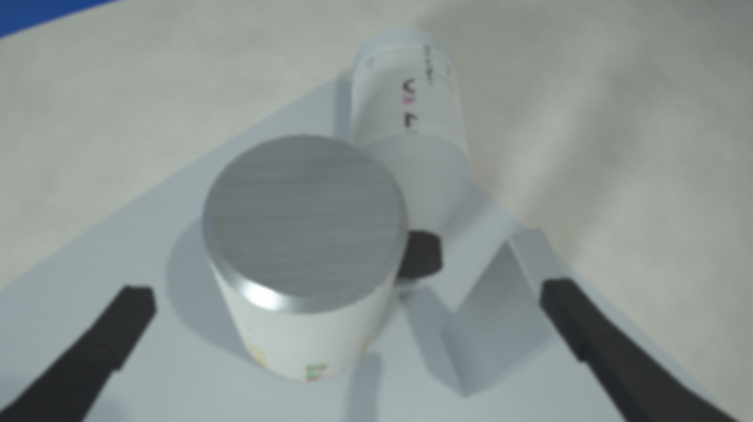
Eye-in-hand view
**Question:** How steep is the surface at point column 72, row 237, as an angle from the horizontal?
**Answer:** 1 degree

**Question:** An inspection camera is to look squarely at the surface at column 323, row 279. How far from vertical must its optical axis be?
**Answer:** 0 degrees

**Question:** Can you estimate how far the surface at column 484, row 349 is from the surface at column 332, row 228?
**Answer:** 95 millimetres

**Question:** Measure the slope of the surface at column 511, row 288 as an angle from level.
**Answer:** 90 degrees

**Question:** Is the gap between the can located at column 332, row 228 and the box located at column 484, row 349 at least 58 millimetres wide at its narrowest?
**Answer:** no

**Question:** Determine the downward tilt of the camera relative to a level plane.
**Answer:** 58 degrees

